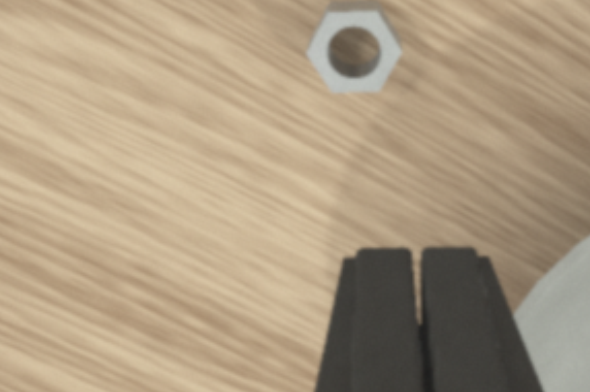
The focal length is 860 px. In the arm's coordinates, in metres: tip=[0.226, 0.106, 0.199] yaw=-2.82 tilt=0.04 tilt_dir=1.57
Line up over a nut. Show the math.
Nut: at (345, 71)
Going straight down, the gripper lands at: (399, 35)
Error right in the picture ≈ -0.013 m
Error up in the picture ≈ -0.007 m
Picture right, in the arm's axes = (cos(yaw), sin(yaw)) = (cos(-2.82), sin(-2.82)) = (-0.949, -0.316)
Picture up, in the arm's axes = (-sin(yaw), cos(yaw)) = (0.316, -0.949)
Move = error right × picture right + error up × picture up = -0.013 × (-0.949, -0.316) + (-0.007) × (0.316, -0.949) = (0.010, 0.011) m
Target = tip + move = (0.226, 0.106) + (0.010, 0.011) = (0.236, 0.117) m
Distance to move = √(0.010² + 0.011²) = 0.015 m
Lined up before moving (within 0.02 m)? 0.015 < 0.02, so yes
